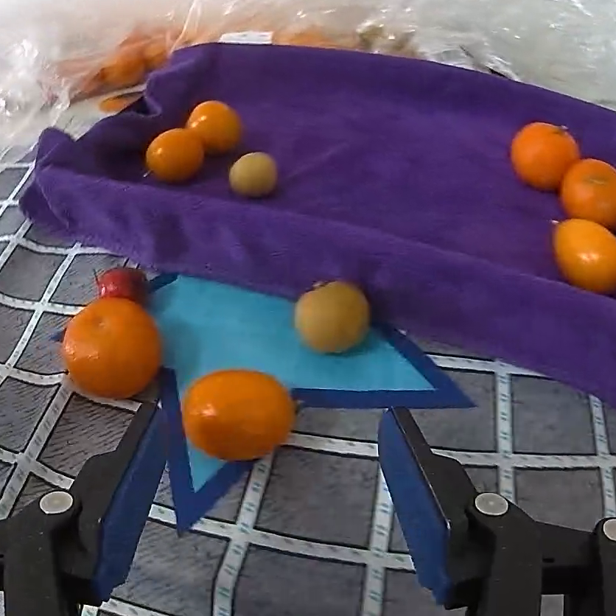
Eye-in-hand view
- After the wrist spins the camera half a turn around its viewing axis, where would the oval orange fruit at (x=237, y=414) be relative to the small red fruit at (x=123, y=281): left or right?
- Left.
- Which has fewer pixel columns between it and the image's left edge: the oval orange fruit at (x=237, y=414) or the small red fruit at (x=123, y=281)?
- The small red fruit.
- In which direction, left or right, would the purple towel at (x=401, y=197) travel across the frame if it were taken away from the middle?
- Right.
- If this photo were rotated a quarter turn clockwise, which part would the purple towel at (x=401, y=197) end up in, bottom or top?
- Bottom.
